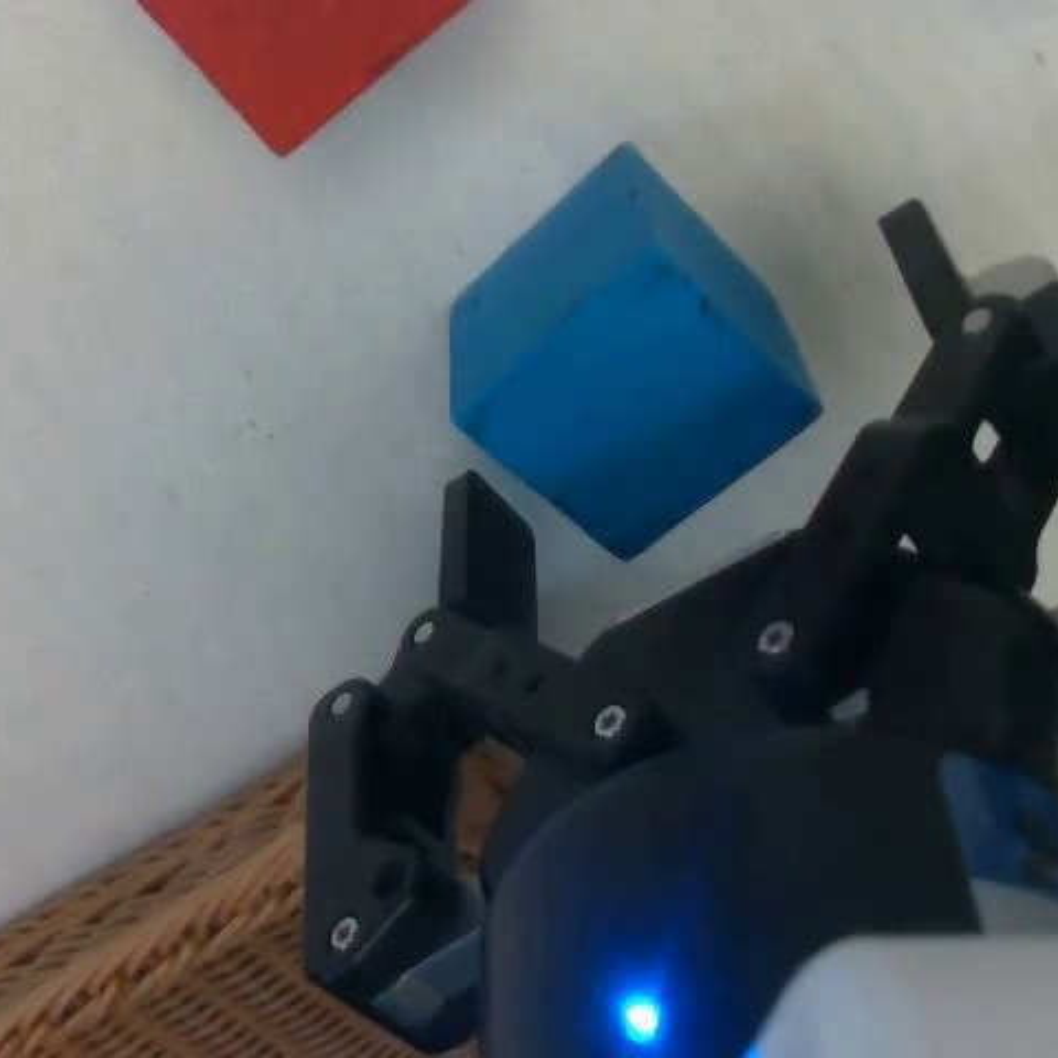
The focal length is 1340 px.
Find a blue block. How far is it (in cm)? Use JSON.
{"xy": [631, 373], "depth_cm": 23.5}
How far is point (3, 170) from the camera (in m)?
0.259
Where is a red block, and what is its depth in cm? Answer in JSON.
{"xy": [289, 60], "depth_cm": 20.0}
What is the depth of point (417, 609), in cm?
33.2
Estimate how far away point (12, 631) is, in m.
0.329
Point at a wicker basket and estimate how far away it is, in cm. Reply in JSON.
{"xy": [166, 957], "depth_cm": 30.7}
